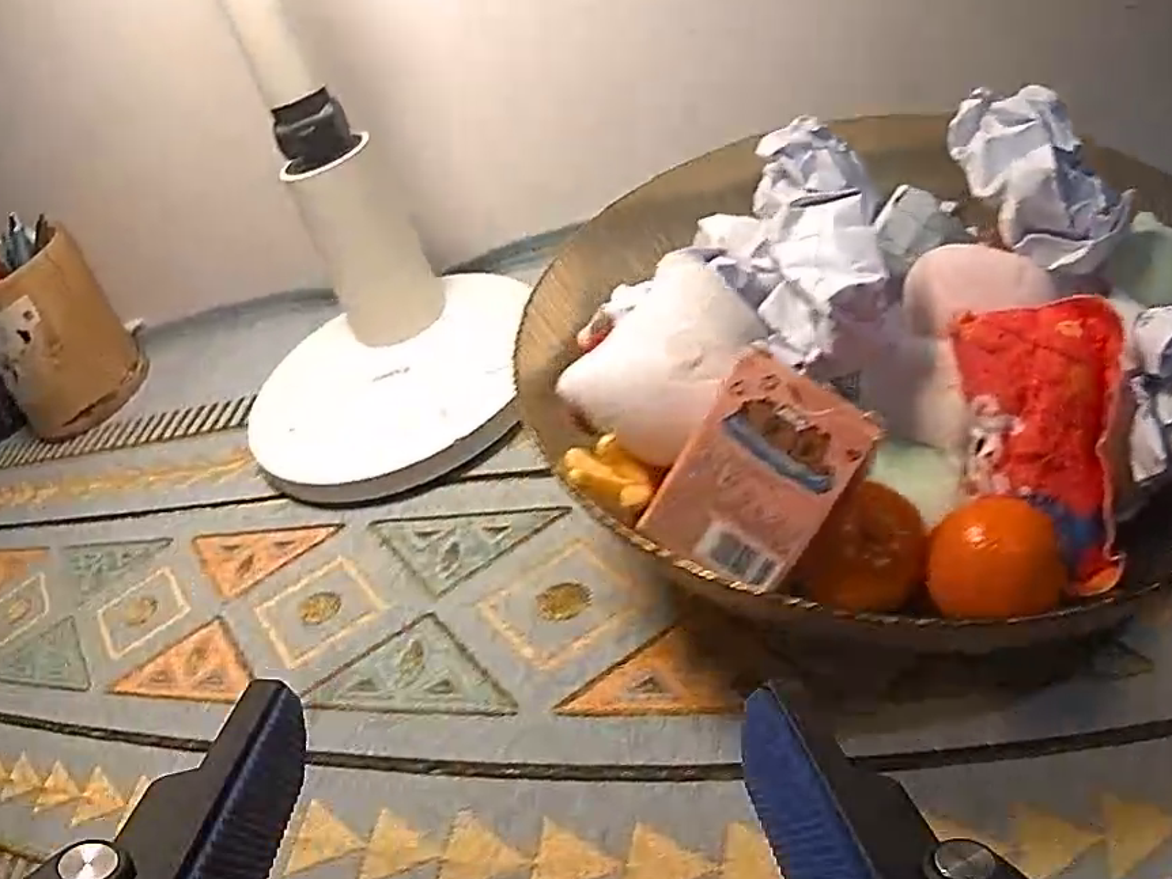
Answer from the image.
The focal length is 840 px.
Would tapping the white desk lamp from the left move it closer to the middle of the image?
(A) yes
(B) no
A
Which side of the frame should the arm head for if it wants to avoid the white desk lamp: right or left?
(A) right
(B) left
A
